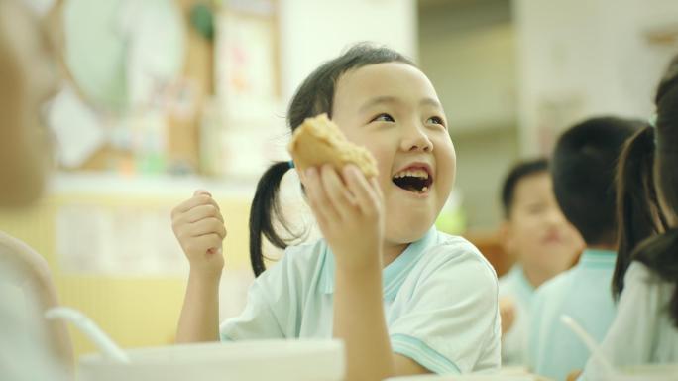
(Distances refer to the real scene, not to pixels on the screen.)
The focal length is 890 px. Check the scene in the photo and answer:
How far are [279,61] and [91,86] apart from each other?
0.86m

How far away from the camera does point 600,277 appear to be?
174 cm

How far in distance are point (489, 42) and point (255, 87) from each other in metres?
3.59

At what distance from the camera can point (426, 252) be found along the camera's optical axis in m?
1.14

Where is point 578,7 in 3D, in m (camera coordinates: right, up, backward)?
(1.32, 1.01, -4.88)

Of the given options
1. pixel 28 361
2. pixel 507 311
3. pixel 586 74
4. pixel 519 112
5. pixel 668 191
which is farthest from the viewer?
pixel 519 112

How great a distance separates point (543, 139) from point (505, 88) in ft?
5.54

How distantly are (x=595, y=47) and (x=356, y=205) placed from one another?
4.32 meters

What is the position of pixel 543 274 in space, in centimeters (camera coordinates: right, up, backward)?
(63, -26, -274)

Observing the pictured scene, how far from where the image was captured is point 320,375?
65 cm

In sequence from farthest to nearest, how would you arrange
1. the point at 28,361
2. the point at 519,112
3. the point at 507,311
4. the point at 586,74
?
the point at 519,112 > the point at 586,74 > the point at 507,311 > the point at 28,361

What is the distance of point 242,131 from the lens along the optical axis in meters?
3.30

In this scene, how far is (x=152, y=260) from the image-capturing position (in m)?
2.92

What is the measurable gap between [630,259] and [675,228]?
0.13 metres

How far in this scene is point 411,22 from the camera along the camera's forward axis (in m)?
4.08

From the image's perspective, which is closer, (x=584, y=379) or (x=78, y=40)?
(x=584, y=379)

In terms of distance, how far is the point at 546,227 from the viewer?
270cm

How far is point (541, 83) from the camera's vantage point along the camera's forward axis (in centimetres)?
496

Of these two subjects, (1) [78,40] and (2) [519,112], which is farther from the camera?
(2) [519,112]

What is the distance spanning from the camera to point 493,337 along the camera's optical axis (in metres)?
1.04

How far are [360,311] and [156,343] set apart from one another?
84.7 inches

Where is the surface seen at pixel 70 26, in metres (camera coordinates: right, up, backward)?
(-0.84, 0.52, -2.79)

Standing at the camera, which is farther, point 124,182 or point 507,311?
point 124,182
